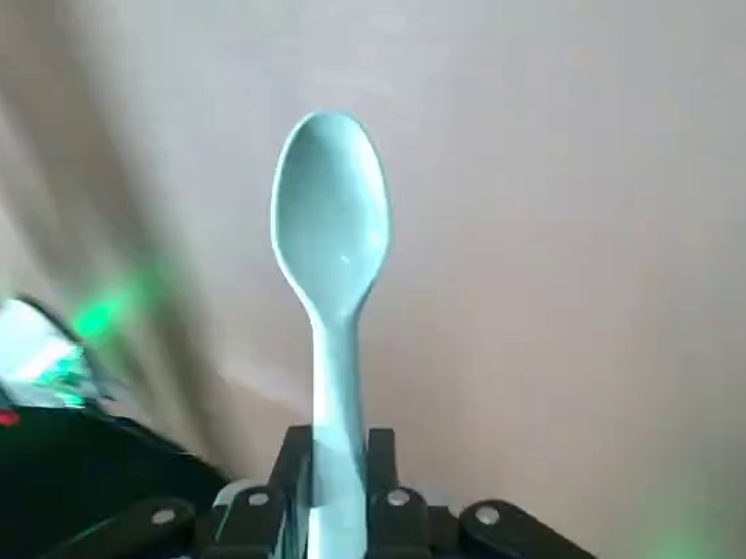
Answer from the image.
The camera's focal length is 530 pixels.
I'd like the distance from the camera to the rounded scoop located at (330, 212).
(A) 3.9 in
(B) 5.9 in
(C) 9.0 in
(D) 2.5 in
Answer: B
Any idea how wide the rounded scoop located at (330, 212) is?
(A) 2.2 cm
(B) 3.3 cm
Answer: B
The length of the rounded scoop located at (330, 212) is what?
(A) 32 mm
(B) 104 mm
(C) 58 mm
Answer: C
